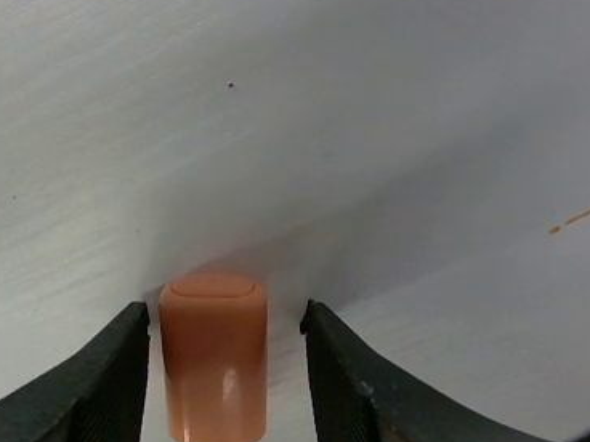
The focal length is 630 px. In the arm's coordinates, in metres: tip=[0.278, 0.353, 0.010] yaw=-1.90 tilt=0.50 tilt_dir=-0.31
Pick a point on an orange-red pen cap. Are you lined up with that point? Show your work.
Orange-red pen cap: at (214, 361)
Where the gripper would land: (224, 321)
Error right in the picture ≈ -0.002 m
Error up in the picture ≈ -0.004 m
Picture right, in the arm's axes = (cos(yaw), sin(yaw)) = (cos(-1.90), sin(-1.90)) = (-0.323, -0.946)
Picture up, in the arm's axes = (-sin(yaw), cos(yaw)) = (0.946, -0.323)
Move = error right * picture right + error up * picture up = -0.002 * (-0.323, -0.946) + (-0.004) * (0.946, -0.323) = (-0.003, 0.003) m
New position = tip + move = (0.278, 0.353) + (-0.003, 0.003) = (0.275, 0.356) m
Length of the move = sqrt((-0.003)^2 + 0.003^2) = 0.004 m
Lined up (within 0.02 m)? 0.004 < 0.02, so yes
